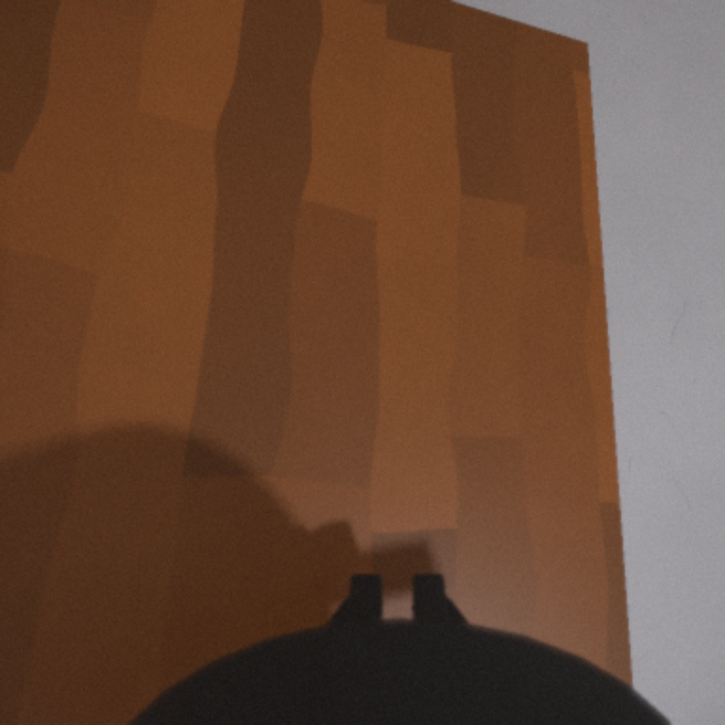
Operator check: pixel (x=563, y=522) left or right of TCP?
right

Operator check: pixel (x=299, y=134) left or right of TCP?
left

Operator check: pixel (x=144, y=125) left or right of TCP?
left

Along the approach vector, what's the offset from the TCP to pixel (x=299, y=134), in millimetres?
83

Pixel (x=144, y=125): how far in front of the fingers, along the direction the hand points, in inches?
2.7

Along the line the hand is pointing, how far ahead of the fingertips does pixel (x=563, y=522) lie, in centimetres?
4.4

